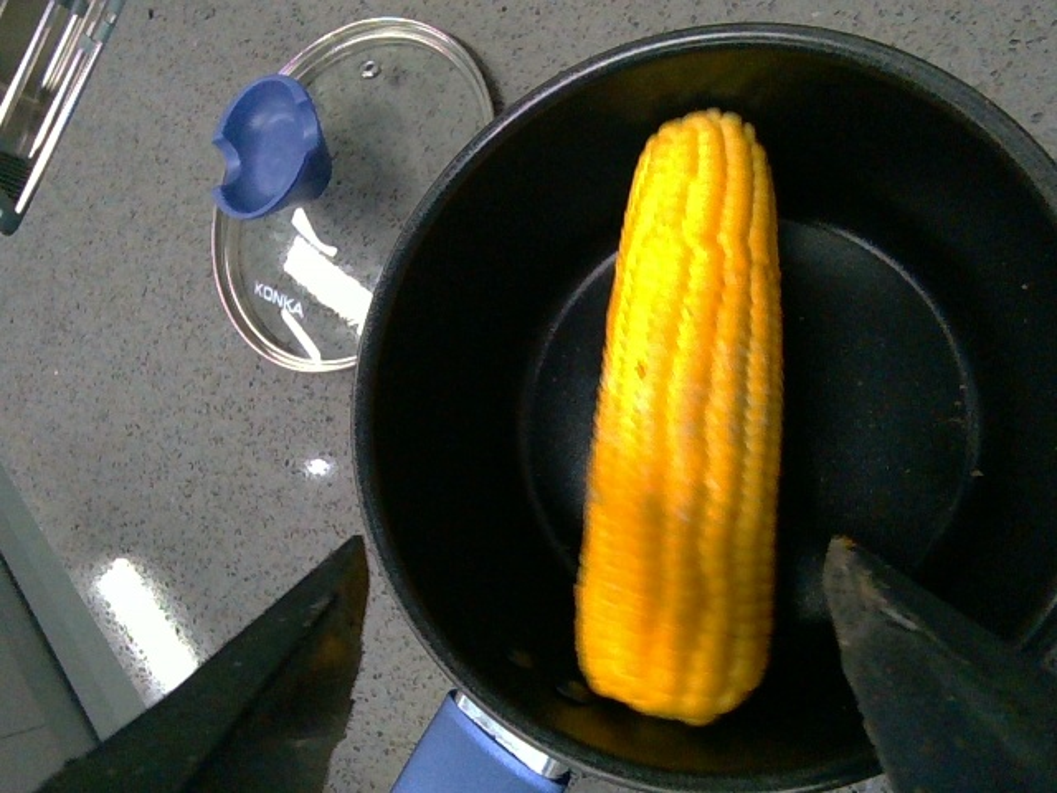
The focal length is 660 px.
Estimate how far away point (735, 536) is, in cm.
16.5
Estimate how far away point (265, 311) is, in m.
0.326
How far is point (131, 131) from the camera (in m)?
0.408
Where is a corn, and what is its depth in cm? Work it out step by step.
Pixel: (686, 415)
Endpoints: (666, 719), (709, 109)
Size in pixels = √((709 - 666)² + (719 - 109)²) = 612 px
Physical size ≈ 16.0 cm
Depth = focal length × physical size / size in pixels = 660 × 16.0 / 612 = 17.3 cm
